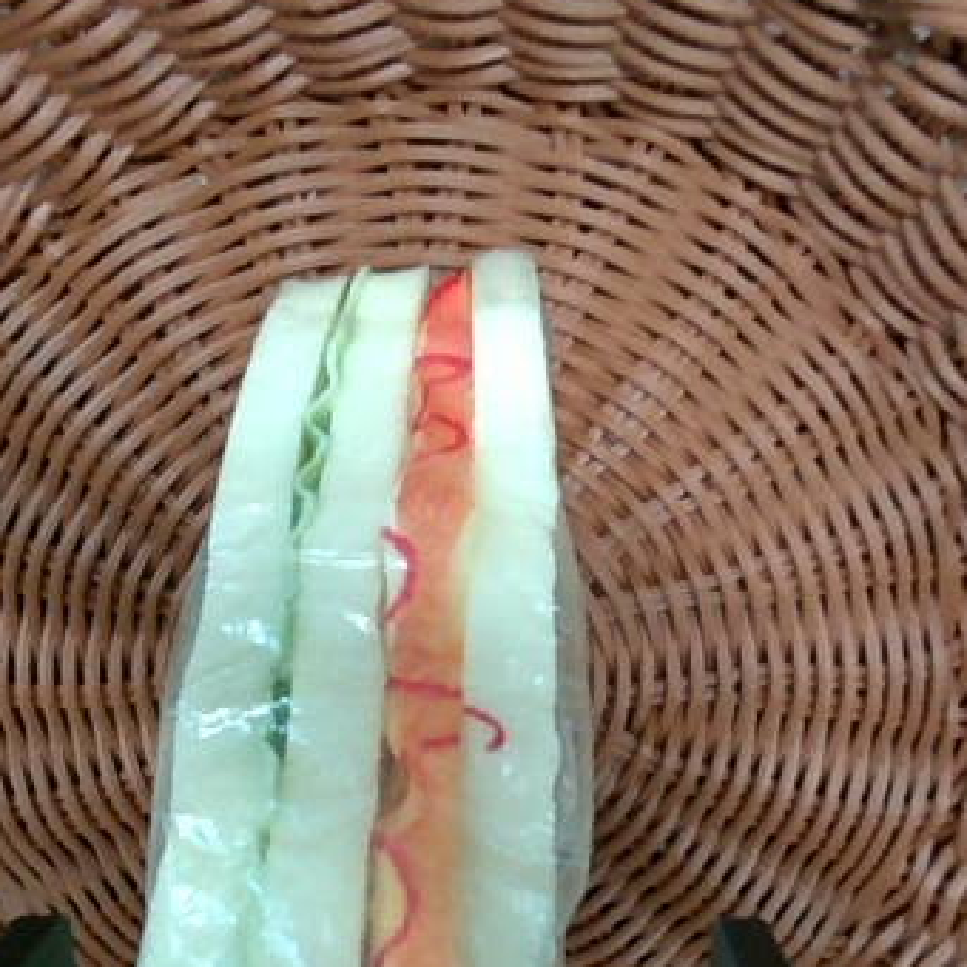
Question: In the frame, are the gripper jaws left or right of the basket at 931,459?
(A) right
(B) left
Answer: (B)

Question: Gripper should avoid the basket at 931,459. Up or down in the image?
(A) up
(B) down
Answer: (B)

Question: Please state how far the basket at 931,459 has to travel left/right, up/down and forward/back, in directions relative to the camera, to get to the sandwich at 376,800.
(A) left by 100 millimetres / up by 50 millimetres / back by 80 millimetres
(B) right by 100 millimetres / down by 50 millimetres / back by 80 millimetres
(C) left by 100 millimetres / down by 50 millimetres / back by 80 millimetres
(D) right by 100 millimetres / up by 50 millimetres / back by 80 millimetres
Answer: (C)

